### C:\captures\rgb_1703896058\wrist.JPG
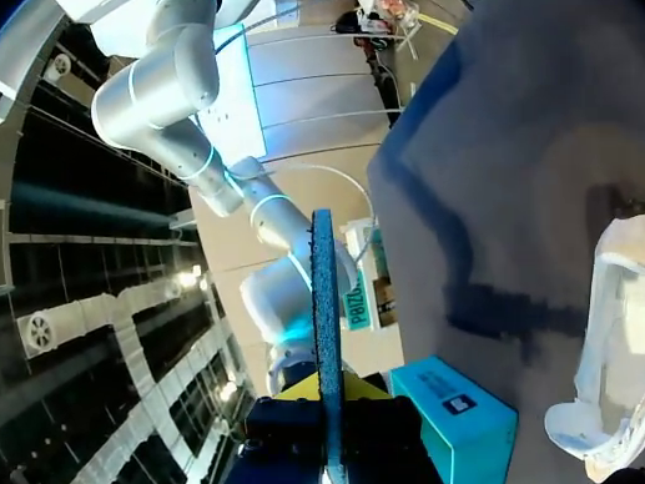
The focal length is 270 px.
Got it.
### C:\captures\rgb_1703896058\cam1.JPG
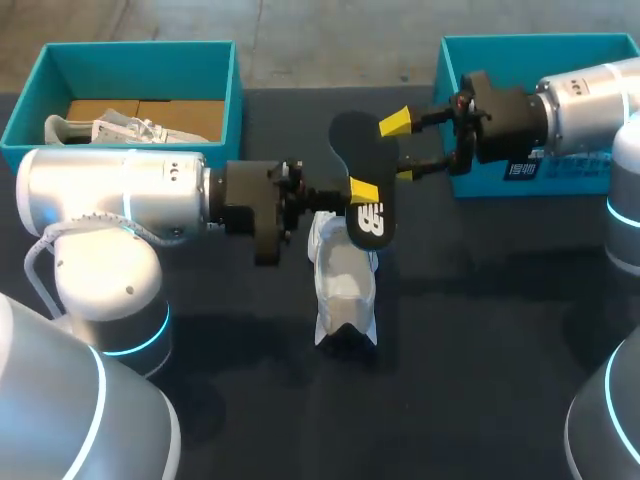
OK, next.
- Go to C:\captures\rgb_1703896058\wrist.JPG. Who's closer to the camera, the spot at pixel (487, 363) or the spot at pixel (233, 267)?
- The spot at pixel (487, 363).
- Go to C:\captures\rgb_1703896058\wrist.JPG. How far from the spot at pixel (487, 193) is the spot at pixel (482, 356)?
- 0.31 metres.
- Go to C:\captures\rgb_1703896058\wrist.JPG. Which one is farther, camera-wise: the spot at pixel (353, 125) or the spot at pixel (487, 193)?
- The spot at pixel (353, 125).
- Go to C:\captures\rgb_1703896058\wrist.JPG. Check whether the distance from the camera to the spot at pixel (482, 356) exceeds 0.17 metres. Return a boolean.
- True
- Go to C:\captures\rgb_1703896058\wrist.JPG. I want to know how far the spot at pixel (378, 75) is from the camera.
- 2.17 metres.
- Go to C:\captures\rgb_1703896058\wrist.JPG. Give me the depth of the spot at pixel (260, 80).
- 2.04 metres.
